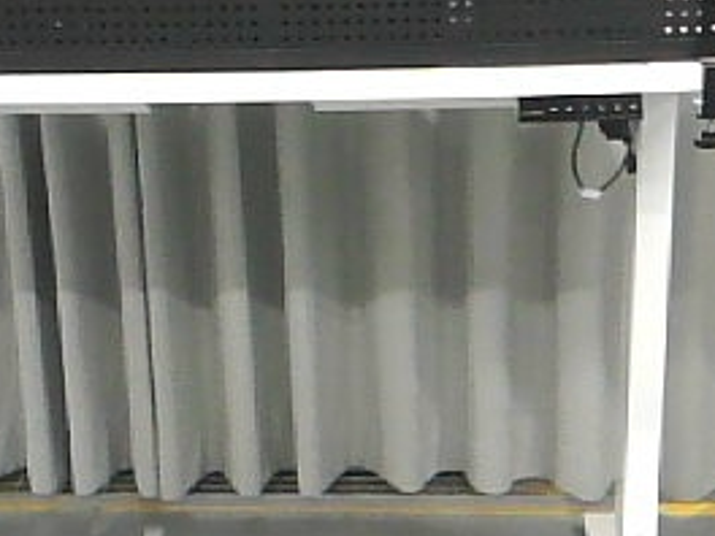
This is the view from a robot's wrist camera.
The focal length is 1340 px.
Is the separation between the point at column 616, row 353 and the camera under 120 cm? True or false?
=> false
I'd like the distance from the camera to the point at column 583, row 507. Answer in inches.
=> 87.8 in
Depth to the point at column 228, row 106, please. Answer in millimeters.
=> 2090 mm
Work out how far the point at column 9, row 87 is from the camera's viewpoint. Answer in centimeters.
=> 139.4 cm
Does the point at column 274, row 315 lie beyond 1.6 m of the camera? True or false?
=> true
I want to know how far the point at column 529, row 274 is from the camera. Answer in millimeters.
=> 2166 mm
